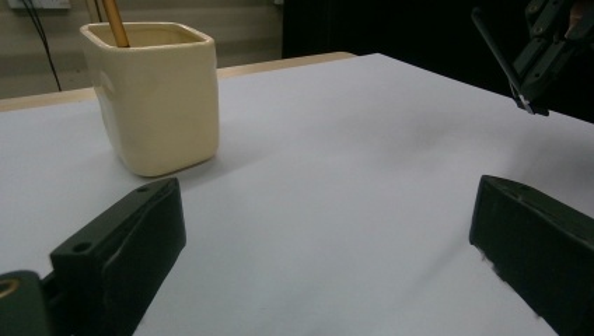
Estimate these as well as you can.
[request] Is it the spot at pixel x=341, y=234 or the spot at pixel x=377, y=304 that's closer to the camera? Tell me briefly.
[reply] I'd say the spot at pixel x=377, y=304.
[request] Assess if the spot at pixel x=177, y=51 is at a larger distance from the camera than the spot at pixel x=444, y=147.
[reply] no
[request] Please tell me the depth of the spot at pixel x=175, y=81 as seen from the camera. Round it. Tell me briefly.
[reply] Roughly 9 inches.
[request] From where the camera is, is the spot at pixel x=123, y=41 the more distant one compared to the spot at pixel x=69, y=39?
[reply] no
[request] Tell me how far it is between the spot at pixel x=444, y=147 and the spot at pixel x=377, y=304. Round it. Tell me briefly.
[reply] Close to 10 inches.
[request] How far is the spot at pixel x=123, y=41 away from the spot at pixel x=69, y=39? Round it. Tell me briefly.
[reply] Best guess: 51 inches.
